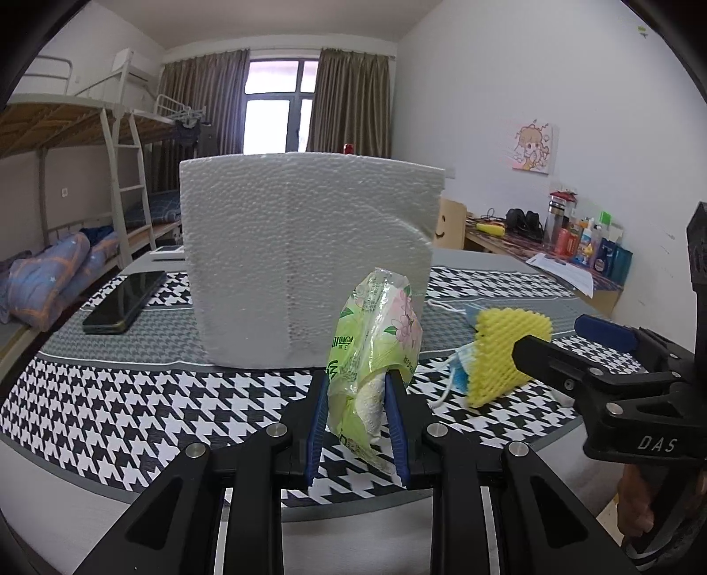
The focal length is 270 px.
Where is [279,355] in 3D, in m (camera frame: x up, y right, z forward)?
(-0.038, -0.061, 0.209)

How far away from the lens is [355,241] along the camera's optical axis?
6.89 inches

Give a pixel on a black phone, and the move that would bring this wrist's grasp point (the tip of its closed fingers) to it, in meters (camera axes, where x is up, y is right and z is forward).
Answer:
[126, 301], offset (0.044, -0.303, 0.135)

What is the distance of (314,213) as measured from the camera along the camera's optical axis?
161 mm

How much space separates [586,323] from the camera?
0.161 m

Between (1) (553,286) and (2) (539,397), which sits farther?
(1) (553,286)

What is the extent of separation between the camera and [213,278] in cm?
16.8

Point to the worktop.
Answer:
(111,412)

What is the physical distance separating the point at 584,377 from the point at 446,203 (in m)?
1.092

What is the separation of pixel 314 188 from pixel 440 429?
0.144 metres

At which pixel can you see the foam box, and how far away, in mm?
(309, 261), 176 mm

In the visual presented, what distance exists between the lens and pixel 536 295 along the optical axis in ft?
1.428

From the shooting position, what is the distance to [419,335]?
0.140 metres

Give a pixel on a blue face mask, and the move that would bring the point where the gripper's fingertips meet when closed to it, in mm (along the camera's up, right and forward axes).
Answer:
[460, 376], offset (-24, 90, 87)

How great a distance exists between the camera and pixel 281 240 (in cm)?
16.5

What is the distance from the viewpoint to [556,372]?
9.6cm

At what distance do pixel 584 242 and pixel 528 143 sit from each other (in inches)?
28.41

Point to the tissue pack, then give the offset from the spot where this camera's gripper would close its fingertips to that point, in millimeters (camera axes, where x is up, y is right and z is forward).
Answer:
[376, 350], offset (16, 9, -11)

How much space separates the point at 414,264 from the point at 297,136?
150.16 inches

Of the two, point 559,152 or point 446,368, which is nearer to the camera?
point 446,368

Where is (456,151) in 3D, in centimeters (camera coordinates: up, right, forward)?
(127.7, 81.4, 183.8)

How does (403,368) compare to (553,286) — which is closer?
(403,368)
